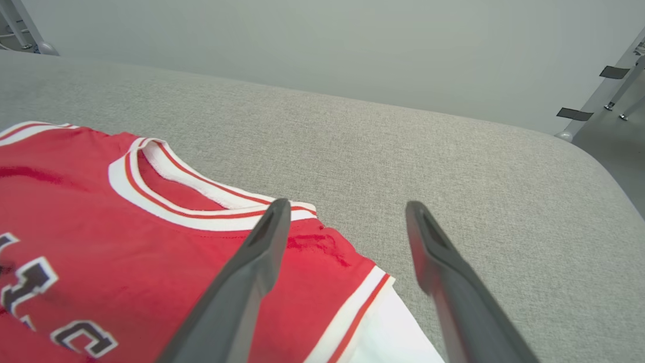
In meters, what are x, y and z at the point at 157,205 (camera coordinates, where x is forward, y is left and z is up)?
(0.192, 0.107, -0.016)

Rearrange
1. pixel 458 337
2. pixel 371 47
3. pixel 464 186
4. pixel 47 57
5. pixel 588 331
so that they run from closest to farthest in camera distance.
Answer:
pixel 458 337, pixel 588 331, pixel 464 186, pixel 47 57, pixel 371 47

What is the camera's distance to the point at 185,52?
60.4cm

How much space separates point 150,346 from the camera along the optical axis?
0.131 meters

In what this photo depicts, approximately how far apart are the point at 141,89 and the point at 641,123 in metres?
2.107

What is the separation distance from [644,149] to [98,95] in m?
1.925

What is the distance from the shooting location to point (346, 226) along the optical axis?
224mm

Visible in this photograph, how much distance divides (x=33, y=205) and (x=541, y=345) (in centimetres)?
31.2

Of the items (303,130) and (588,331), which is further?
(303,130)

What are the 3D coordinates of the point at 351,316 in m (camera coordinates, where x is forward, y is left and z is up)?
(0.151, -0.015, -0.071)

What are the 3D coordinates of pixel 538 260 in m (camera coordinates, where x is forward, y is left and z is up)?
(0.219, -0.171, -0.063)

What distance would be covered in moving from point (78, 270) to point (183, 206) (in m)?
0.084

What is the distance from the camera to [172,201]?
0.672ft

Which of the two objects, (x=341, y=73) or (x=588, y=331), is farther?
(x=341, y=73)

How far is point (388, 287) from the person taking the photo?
0.184 meters

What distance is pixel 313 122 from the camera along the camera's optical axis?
32.1 centimetres

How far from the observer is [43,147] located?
220mm

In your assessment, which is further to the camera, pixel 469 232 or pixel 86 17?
pixel 86 17

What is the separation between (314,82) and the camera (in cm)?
60.0

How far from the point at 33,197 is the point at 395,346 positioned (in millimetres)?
222

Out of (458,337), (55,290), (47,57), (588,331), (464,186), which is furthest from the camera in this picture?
(47,57)

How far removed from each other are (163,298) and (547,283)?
0.827ft

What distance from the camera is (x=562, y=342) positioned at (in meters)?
0.178
